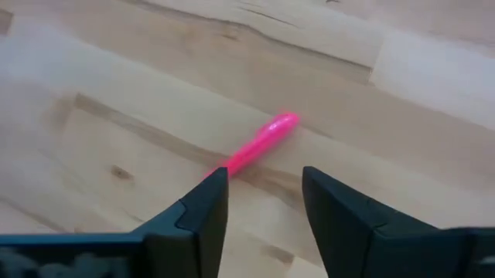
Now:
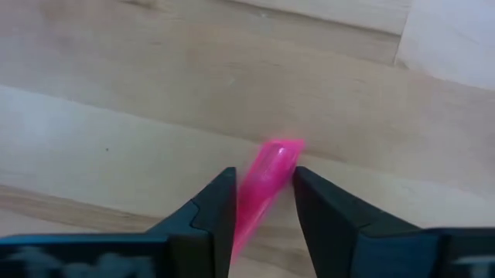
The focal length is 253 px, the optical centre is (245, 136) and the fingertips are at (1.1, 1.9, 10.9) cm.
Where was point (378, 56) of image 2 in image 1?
[357, 78]
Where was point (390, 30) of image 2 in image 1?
[366, 64]
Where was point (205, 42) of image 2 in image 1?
[259, 60]
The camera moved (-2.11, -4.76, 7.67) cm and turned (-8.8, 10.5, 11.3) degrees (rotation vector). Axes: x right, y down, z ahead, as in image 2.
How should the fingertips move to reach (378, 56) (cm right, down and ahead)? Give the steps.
Match in image 1: (357, 78)
Lens distortion: small
With the camera's turn undone = (357, 78) rotated by (8.8, -10.5, -11.3) degrees = (293, 23)
Disparity in x = 293 - 378 = -85 px
Pixels from centre = 293 - 245 = 48 px
Depth = (focal length × move right - pixels from centre × move ahead) / disparity = (253 × (-2.11) - 48 × 7.67) / (-85) = (-533.83 - 368.16) / (-85) = -901.99 / (-85) = 10.6 cm
Right of the camera = (x - centre x) × depth / focal length = (378 - 245) × 10.6 / 253 = 5.6 cm
Down from the camera = (y - centre y) × depth / focal length = (56 - 136) × 10.6 / 253 = -3.4 cm
From the fingertips = (right, down, depth) - fingertips = (5.6, -3.4, 10.6) - (1.1, 1.9, 10.9) = (4.5, -5.3, -0.3) cm
Between the fingers? no
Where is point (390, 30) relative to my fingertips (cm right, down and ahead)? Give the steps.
Match in image 1: (366, 64)
Lens distortion: small
With the camera's turn undone = (366, 64) rotated by (8.8, -10.5, -11.3) degrees = (299, 8)
Disparity in x = 299 - 390 = -91 px
Pixels from centre = 299 - 245 = 54 px
Depth = (focal length × move right - pixels from centre × move ahead) / disparity = (253 × (-2.11) - 54 × 7.67) / (-91) = (-533.83 - 414.18) / (-91) = -948.01 / (-91) = 10.4 cm
Right of the camera = (x - centre x) × depth / focal length = (390 - 245) × 10.4 / 253 = 6.0 cm
Down from the camera = (y - centre y) × depth / focal length = (30 - 136) × 10.4 / 253 = -4.4 cm
From the fingertips = (right, down, depth) - fingertips = (6.0, -4.4, 10.4) - (1.1, 1.9, 10.9) = (4.9, -6.3, -0.5) cm
Between the fingers? no
